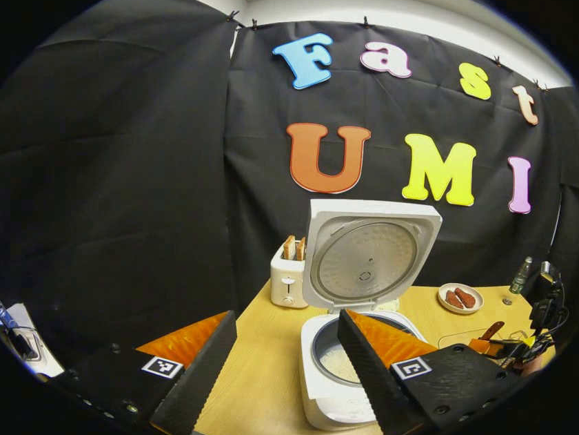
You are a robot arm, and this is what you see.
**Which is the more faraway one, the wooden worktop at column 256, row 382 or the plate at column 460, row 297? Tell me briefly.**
The plate.

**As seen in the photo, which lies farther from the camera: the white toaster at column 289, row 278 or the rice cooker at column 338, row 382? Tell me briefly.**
The white toaster.

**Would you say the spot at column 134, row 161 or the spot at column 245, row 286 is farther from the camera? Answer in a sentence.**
That would be the spot at column 245, row 286.

